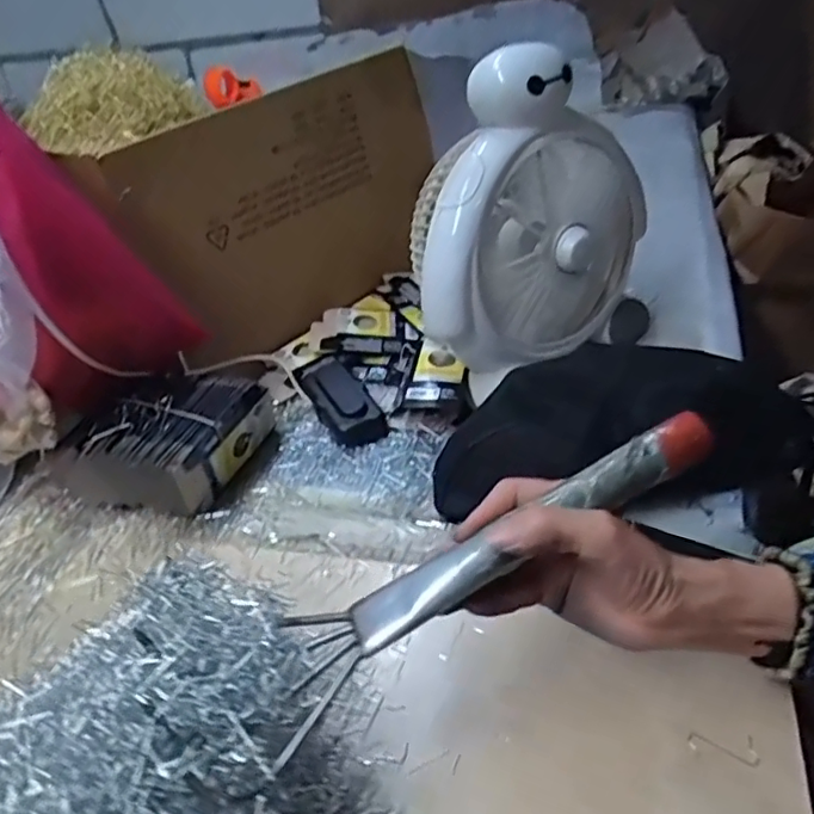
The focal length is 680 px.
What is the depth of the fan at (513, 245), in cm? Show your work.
Opposite edges: (492, 50), (490, 393)
Physical size ≈ 30.0 cm
Apparent size = √((492 − 490)² + (393 − 50)²) = 343 px
Distance = focal length × physical size ÷ apparent size = 680 × 30.0 ÷ 343 = 59.5 cm
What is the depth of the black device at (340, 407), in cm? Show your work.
Opposite edges: (314, 361), (374, 442)
Physical size ≈ 9.7 cm
Apparent size = √((374 − 314)² + (442 − 361)²) = 101 px
Distance = focal length × physical size ÷ apparent size = 680 × 9.7 ÷ 101 = 65.3 cm
